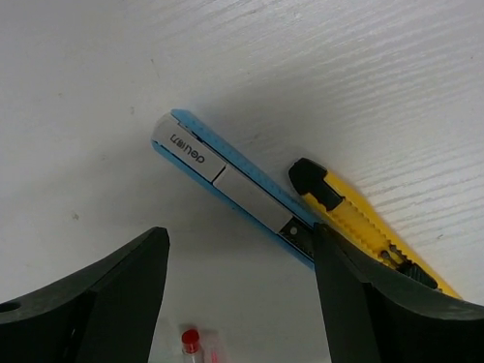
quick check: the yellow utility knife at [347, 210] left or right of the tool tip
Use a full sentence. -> Compared with the jaws, the yellow utility knife at [347, 210] is off to the right.
